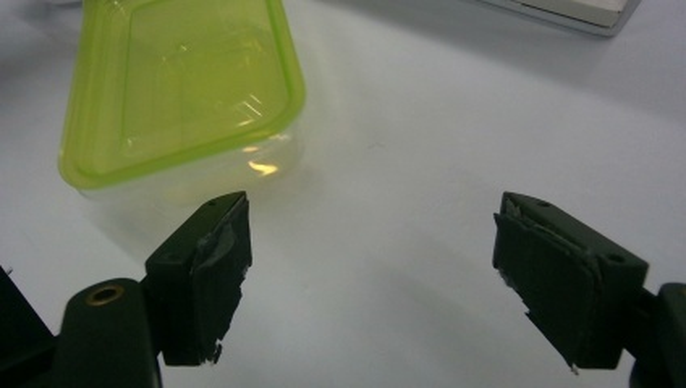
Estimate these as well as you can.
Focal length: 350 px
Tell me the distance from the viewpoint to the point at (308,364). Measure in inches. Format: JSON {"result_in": 5.7}
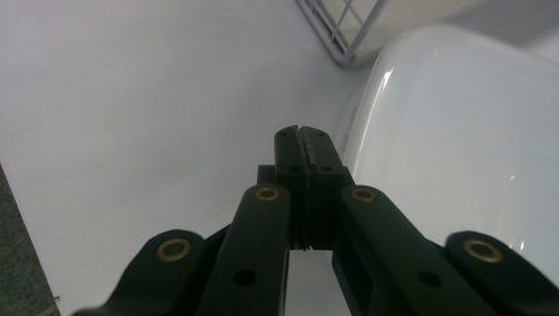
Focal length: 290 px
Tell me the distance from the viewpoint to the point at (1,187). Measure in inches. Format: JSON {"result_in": 6.0}
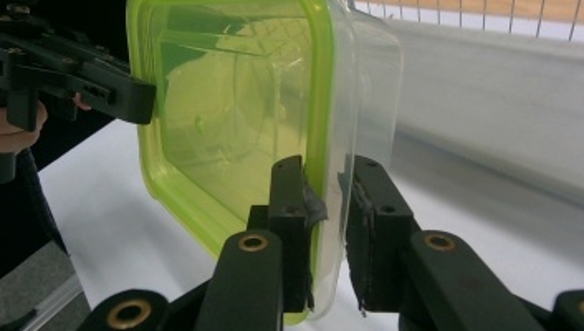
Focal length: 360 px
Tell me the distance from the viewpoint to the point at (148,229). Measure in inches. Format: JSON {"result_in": 13.9}
